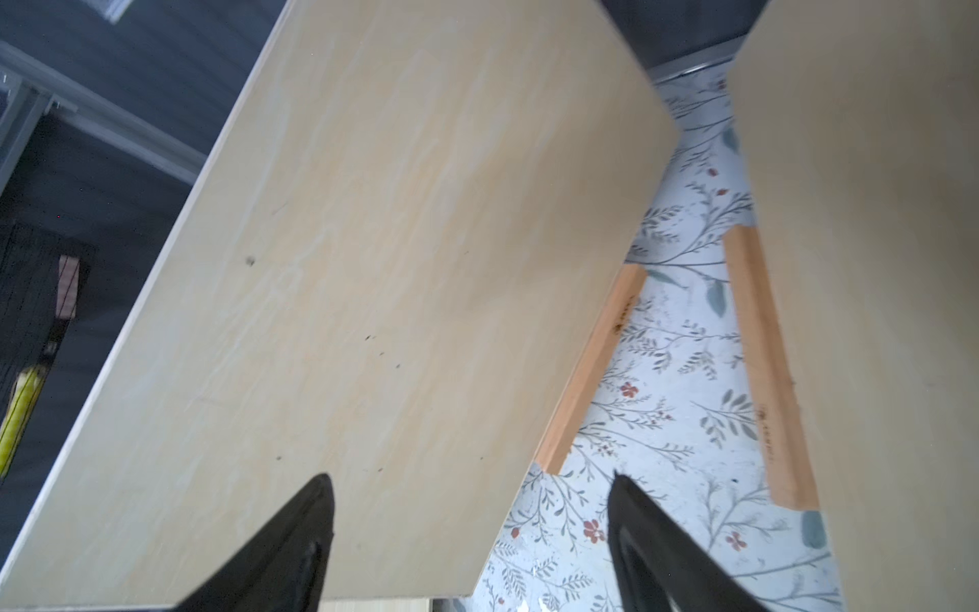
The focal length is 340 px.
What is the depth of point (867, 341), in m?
0.193
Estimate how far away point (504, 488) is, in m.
0.302
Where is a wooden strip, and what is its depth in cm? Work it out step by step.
Pixel: (623, 296)
Endpoints: (544, 470), (637, 264)
Size in the image = sqrt((637 - 544)^2 + (470 - 264)^2) = 226 px
Real size ≈ 18.9 cm
Distance = focal length * real size / size in the image = 340 * 18.9 / 226 = 28.4 cm
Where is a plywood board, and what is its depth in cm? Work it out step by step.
Pixel: (362, 322)
Endpoints: (168, 240), (545, 427)
Size in the image = sqrt((545 - 168)^2 + (427 - 240)^2) = 421 px
Real size ≈ 28.6 cm
Distance = focal length * real size / size in the image = 340 * 28.6 / 421 = 23.1 cm
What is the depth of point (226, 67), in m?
0.484
